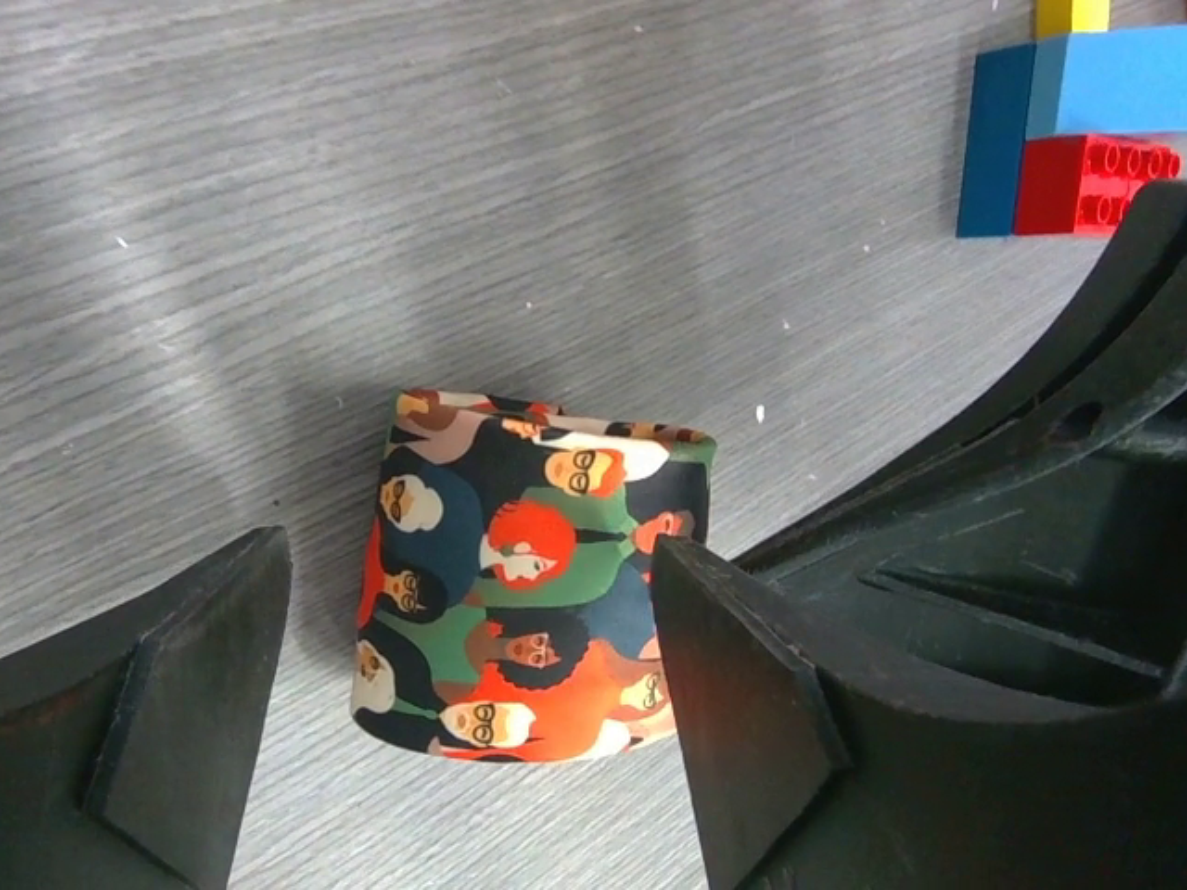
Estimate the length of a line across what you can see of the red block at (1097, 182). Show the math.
Physical size ≈ 3.2 cm
Edge pixels: (1097, 136), (1097, 234)
Size in the image = 234 − 136 = 98 px
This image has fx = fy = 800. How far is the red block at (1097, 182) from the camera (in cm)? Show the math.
Distance = focal length × physical size / size in the image = 800 × 3.2 / 98 = 26.1 cm
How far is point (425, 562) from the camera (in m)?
0.160
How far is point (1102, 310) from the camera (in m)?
0.145
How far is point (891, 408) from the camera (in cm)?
29.3
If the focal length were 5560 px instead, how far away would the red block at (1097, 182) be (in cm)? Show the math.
Distance = focal length × physical size / size in the image = 5560 × 3.2 / 98 = 181.6 cm
